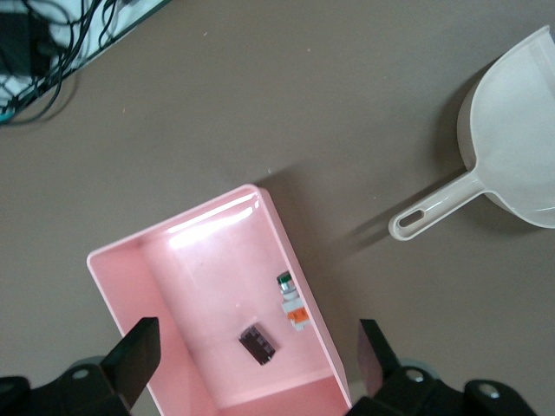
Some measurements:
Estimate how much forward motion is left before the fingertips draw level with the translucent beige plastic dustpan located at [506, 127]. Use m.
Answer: 0.279 m in the pointing direction.
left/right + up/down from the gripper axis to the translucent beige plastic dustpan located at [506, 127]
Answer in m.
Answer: Shift 0.300 m right and 0.146 m up.
